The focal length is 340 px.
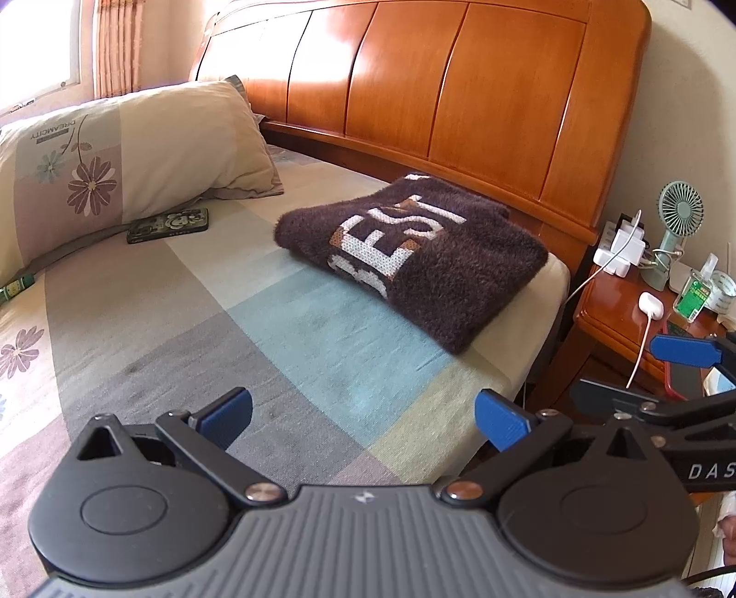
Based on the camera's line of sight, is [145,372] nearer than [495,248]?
Yes

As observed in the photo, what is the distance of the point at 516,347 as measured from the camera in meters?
0.401

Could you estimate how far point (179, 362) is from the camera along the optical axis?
0.340m

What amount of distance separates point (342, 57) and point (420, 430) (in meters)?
0.852

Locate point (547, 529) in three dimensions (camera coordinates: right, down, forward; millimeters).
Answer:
(32, 38, 45)

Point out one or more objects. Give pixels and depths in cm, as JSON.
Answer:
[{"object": "dark brown fuzzy sweater", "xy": [413, 257], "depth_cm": 37.9}, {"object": "wooden headboard", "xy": [459, 101], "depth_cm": 56.6}]

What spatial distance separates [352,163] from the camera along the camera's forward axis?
2.628 feet

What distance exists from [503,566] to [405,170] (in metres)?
0.758

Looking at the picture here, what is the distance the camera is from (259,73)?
904 millimetres

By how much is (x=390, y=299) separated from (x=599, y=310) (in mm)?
313

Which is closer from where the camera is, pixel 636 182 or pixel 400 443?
pixel 400 443

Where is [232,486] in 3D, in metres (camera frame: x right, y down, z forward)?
(-0.028, 0.037, 0.062)

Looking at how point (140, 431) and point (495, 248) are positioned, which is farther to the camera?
point (495, 248)

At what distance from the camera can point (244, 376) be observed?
1.116 feet

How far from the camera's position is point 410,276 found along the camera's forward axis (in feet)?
1.226

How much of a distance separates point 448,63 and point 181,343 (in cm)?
68.5

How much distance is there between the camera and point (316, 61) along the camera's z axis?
0.749 m

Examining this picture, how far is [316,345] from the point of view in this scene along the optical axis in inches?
14.92
